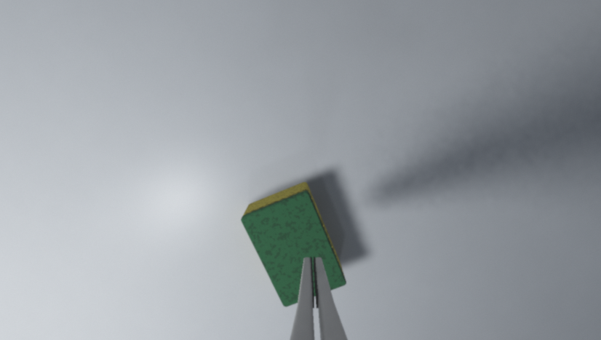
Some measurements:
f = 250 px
Which one's further back, pixel [348, 247] or pixel [331, 71]? Answer in a sentence. The more distant is pixel [348, 247].
How far does the camera sit from the sponge @ [291, 239]? Measure in inches. A rough figure will do. Answer in a sentence. That's 8 in.
How far into the scene is pixel [412, 333], counting from the camera? Measure in inches. A rough figure will do. Tell me briefly. Close to 10 in.
For my depth test, please say which of pixel [192, 49] and pixel [20, 255] is the farther object. Answer in a sentence. Pixel [20, 255] is deeper.
The sponge @ [291, 239] and pixel [20, 255]: distance? Measure in inches. A rough figure will do. Tell me briefly. Roughly 10 in.
